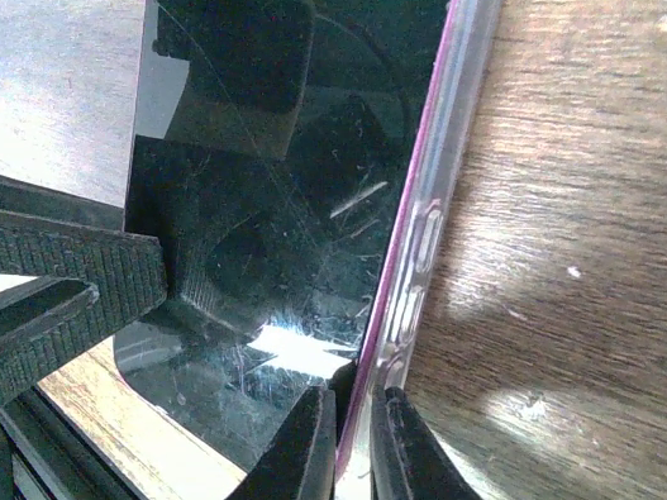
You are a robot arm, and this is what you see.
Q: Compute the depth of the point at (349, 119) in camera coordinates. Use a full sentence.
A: The distance between the lens and the point at (349, 119) is 8.8 centimeters.
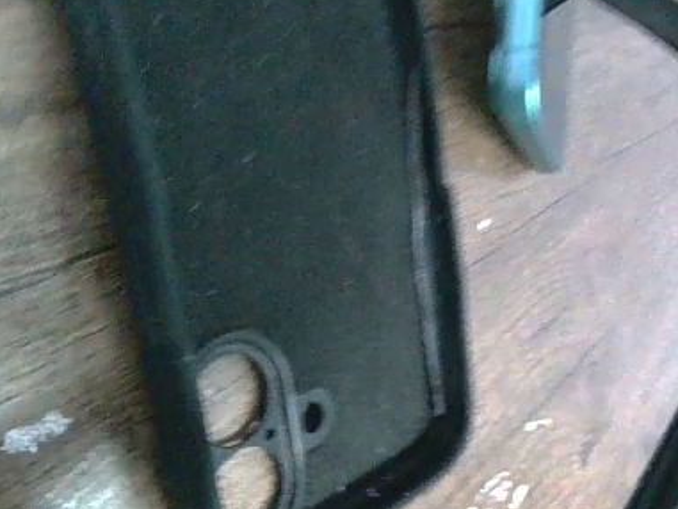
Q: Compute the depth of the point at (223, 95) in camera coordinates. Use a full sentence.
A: The distance between the lens and the point at (223, 95) is 12.7 centimeters.
